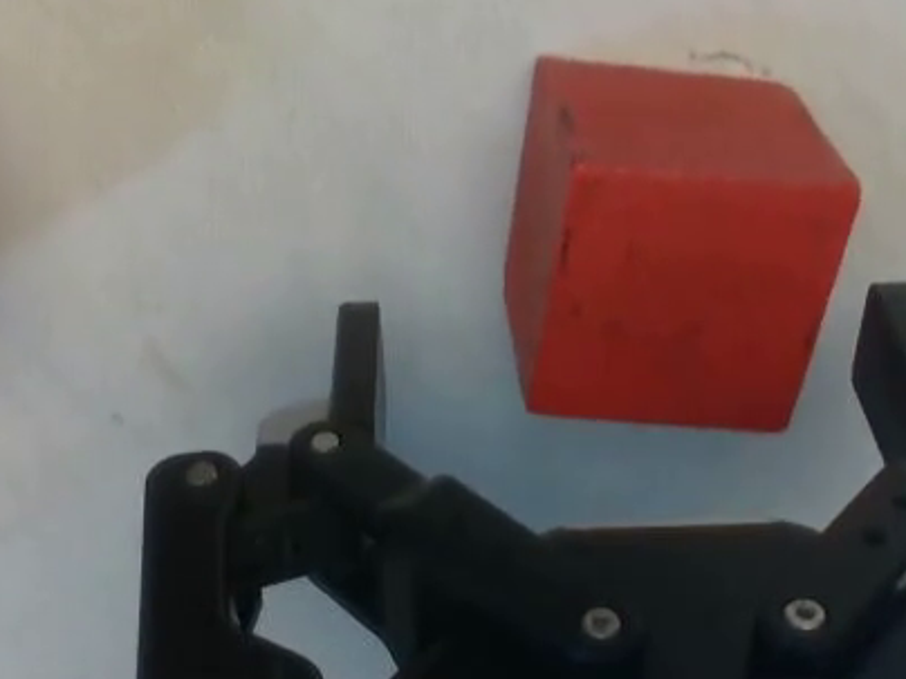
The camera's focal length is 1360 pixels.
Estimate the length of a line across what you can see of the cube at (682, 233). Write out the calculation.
Actual size ≈ 6.6 cm
Edge pixels: (663, 422), (699, 75)
Size in pixels = √((699 − 663)² + (422 − 75)²) = 349 px
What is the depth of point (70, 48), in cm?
24.9
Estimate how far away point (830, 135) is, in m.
0.271
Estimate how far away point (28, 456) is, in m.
0.304
